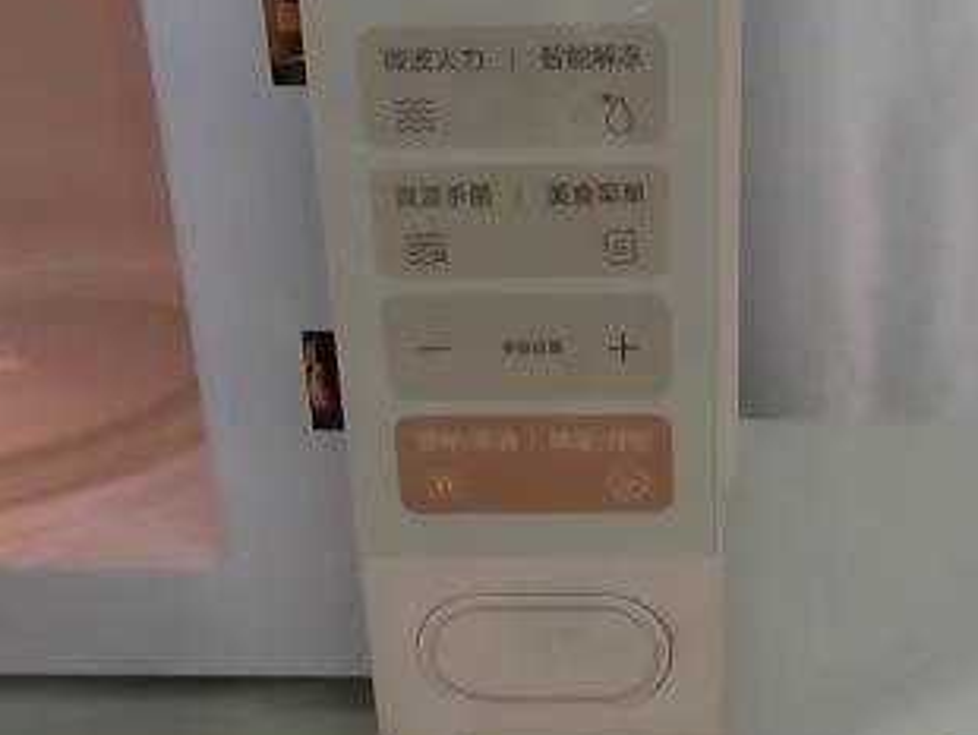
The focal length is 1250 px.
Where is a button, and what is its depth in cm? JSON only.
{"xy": [550, 654], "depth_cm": 28.3}
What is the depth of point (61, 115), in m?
0.533
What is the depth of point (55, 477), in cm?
35.4
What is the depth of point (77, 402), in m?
0.399
